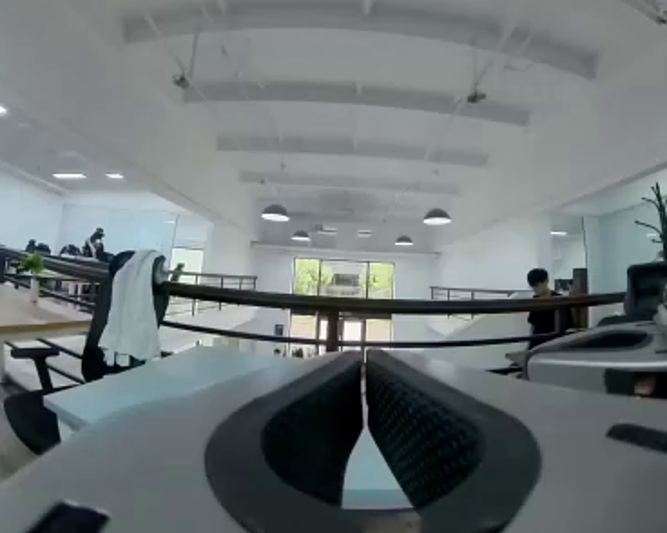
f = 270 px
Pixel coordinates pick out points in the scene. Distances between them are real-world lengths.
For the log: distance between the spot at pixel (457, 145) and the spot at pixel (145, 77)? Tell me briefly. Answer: approx 17.6 feet
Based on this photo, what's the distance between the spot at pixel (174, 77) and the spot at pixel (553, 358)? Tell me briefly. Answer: Estimated: 10.7 feet.
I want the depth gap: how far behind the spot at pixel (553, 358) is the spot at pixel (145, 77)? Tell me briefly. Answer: 8.8 feet farther.
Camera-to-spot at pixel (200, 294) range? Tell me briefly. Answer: Its depth is about 4.6 feet.
